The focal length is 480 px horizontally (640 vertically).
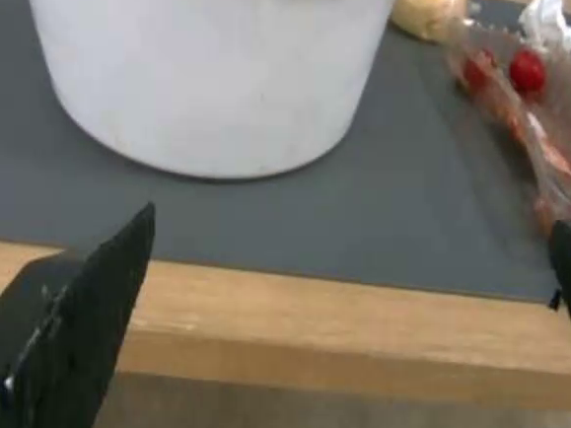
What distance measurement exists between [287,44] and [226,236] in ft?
0.236

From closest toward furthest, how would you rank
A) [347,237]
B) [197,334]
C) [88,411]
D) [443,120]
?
[88,411] < [197,334] < [347,237] < [443,120]

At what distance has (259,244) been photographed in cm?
22.9

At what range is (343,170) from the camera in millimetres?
278

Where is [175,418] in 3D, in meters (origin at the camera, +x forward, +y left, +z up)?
(1.087, 0.247, -0.347)

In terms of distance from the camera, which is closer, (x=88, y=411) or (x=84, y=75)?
(x=88, y=411)

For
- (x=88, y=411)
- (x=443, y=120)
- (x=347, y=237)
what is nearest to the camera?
(x=88, y=411)

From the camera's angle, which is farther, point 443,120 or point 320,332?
point 443,120

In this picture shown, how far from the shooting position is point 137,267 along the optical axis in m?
0.115

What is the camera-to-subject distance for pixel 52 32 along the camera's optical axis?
0.232 m

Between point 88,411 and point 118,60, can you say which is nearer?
point 88,411

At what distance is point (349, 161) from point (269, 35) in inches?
3.73

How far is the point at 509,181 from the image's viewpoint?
297mm

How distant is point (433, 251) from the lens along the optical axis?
0.800ft

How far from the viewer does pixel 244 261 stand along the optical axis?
8.67 inches

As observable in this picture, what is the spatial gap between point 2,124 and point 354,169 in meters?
0.190

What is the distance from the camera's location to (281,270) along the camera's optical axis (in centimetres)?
22.0

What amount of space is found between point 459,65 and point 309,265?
222mm

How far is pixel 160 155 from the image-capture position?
0.799 feet

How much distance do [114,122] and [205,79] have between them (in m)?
0.054

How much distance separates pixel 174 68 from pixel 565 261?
0.543 feet

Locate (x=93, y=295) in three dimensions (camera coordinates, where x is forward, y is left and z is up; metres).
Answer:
(0.094, 0.037, -0.012)

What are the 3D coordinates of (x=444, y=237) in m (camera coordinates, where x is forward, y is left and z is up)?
(0.252, -0.085, -0.009)
